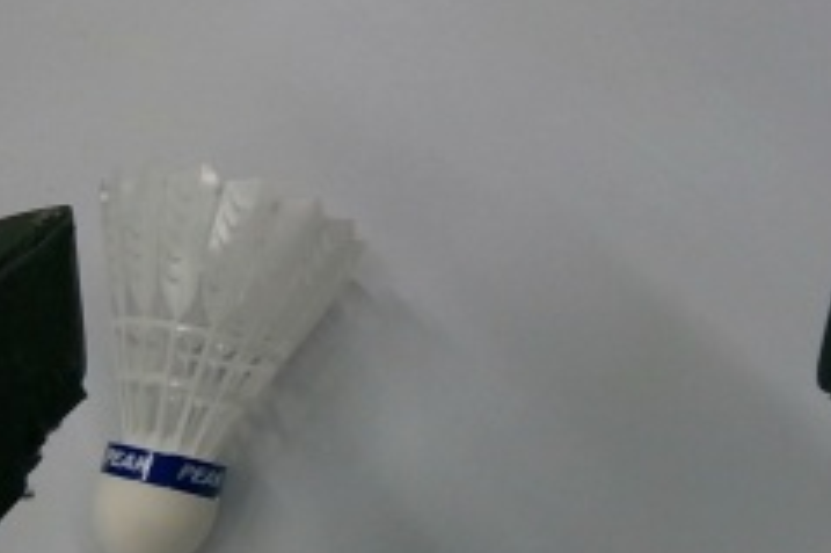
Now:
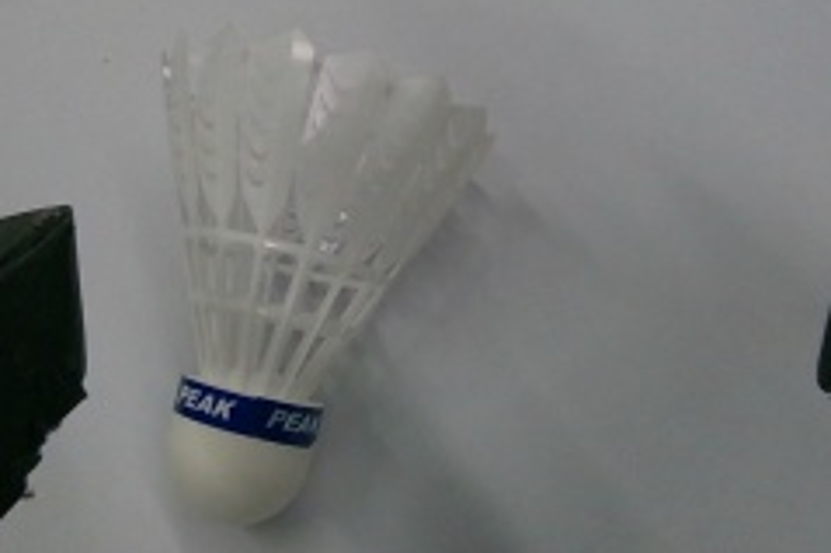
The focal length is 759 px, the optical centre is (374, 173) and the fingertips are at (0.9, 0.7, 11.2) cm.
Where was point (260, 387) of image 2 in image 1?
[174, 445]
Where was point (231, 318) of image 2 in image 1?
[150, 390]
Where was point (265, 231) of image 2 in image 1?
[179, 318]
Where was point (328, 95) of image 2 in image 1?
[229, 212]
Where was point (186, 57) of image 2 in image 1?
[119, 184]
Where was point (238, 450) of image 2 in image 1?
[154, 499]
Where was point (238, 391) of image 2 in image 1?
[155, 449]
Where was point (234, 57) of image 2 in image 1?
[156, 183]
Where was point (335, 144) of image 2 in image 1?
[234, 249]
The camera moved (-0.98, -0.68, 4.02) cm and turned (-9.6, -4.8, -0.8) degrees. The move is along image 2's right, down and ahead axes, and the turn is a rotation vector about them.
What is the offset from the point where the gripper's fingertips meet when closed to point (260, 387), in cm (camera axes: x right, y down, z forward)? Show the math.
In image 1: (174, 445)
Lens distortion: small
Corrected for the turn = (174, 445) rotated by (9.6, 4.8, 0.8) degrees = (245, 303)
Shift in y = 303 - 387 = -84 px
Pixels from centre = 303 - 173 = 130 px
Depth = (focal length * move down - pixels from centre * move ahead) / shift = (759 * (-0.68) - 130 * 4.02) / (-84) = (-516.12 - 522.6) / (-84) = -1038.72 / (-84) = 12.4 cm
Right of the camera = (x - centre x) * depth / focal length = (260 - 374) * 12.4 / 759 = -1.9 cm
Down from the camera = (y - centre y) * depth / focal length = (387 - 173) * 12.4 / 759 = 3.5 cm
From the fingertips = (right, down, depth) - fingertips = (-1.9, 3.5, 12.4) - (0.9, 0.7, 11.2) = (-2.8, 2.8, 1.2) cm
Between the fingers? no
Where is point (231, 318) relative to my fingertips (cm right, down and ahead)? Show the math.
In image 1: (150, 390)
Lens distortion: small
Corrected for the turn = (150, 390) rotated by (9.6, 4.8, 0.8) degrees = (222, 252)
Shift in y = 252 - 318 = -66 px
Pixels from centre = 252 - 173 = 79 px
Depth = (focal length * move down - pixels from centre * move ahead) / shift = (759 * (-0.68) - 79 * 4.02) / (-66) = (-516.12 - 317.58) / (-66) = -833.7 / (-66) = 12.6 cm
Right of the camera = (x - centre x) * depth / focal length = (231 - 374) * 12.6 / 759 = -2.4 cm
Down from the camera = (y - centre y) * depth / focal length = (318 - 173) * 12.6 / 759 = 2.4 cm
From the fingertips = (right, down, depth) - fingertips = (-2.4, 2.4, 12.6) - (0.9, 0.7, 11.2) = (-3.3, 1.7, 1.4) cm
Between the fingers? no
